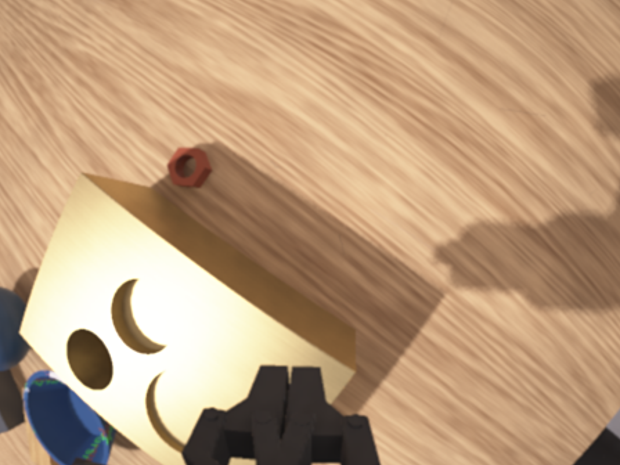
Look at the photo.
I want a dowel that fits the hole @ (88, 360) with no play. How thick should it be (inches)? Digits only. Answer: 1.5
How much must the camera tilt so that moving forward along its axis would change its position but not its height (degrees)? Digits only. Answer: 83
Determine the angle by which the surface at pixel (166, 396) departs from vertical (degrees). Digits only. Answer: 90
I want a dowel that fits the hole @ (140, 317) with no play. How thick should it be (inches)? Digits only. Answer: 1.6
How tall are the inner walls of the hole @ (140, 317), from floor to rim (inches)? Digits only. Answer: 0.4
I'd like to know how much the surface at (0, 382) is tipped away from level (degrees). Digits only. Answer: 90
